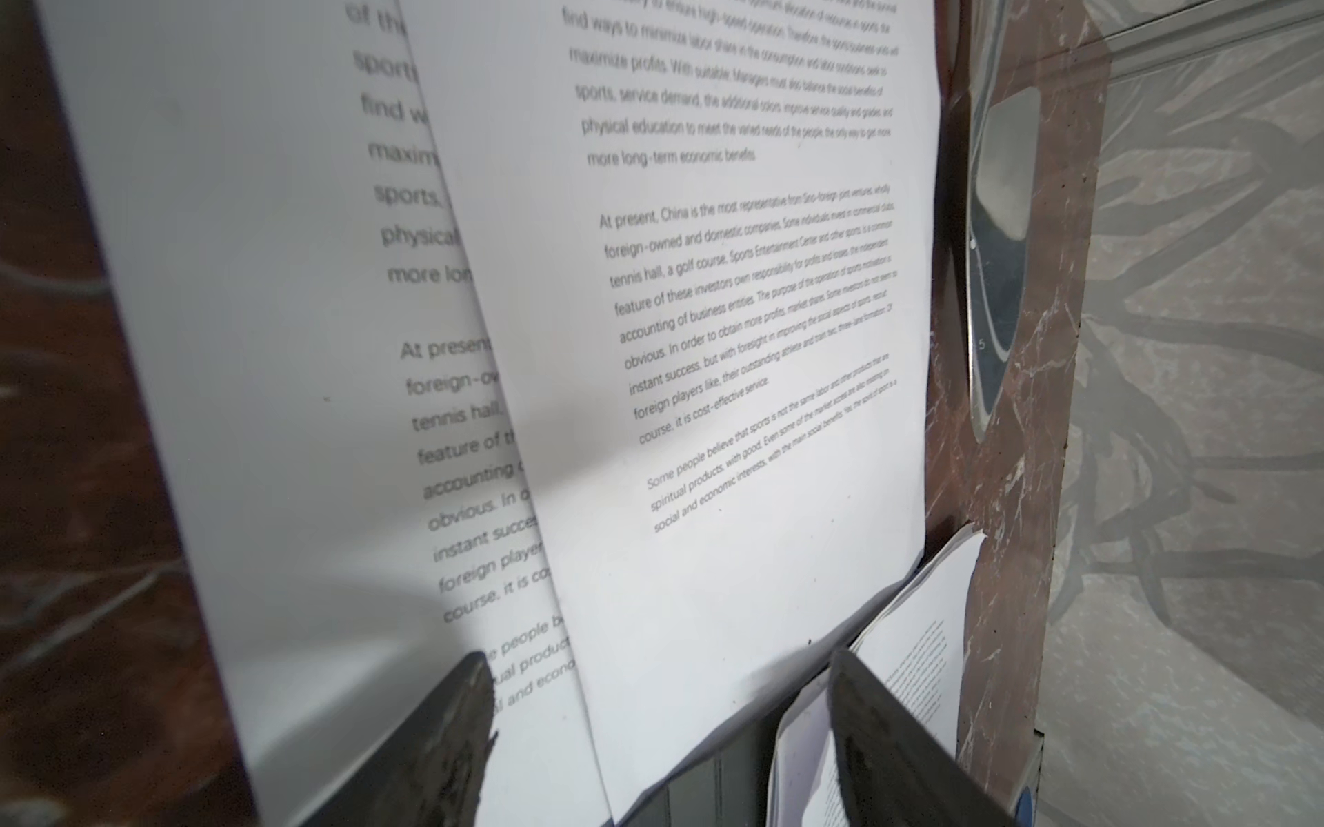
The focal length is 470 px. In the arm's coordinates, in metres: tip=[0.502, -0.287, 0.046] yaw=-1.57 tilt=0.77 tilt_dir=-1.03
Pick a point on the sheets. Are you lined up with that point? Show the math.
Sheets: pixel (716, 359)
Going straight down, the gripper lands at: (580, 619)
Gap right in the picture: about 0.044 m
Gap up in the picture: about 0.061 m
Picture right, in the arm's axes = (cos(yaw), sin(yaw)) = (cos(-1.57), sin(-1.57)) = (0.001, -1.000)
Picture up, in the arm's axes = (-sin(yaw), cos(yaw)) = (1.000, 0.001)
Move = gap right * picture right + gap up * picture up = 0.044 * (0.001, -1.000) + 0.061 * (1.000, 0.001) = (0.061, -0.044) m
New position = tip + move = (0.502, -0.287) + (0.061, -0.044) = (0.563, -0.331) m
Length of the move = sqrt(0.061^2 + (-0.044)^2) = 0.075 m
Lined up (within 0.02 m)? 0.075 >= 0.02, so no
